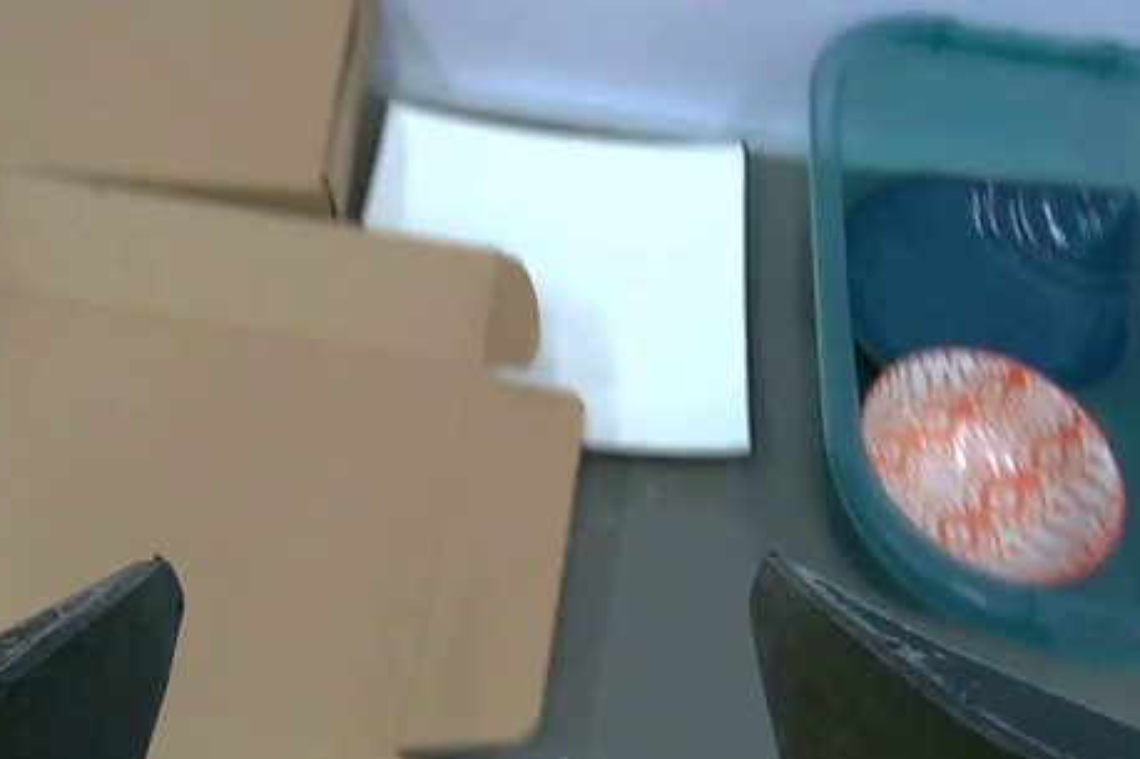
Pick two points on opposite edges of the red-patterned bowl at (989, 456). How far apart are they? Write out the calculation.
Real span ≈ 12.1 cm
Edge pixels: (879, 377), (1112, 552)
Span in the image = √((1112 - 879)² + (552 - 377)²) = 291 px
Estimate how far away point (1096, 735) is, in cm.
8.4
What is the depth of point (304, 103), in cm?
51.5
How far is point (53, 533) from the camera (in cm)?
43.8
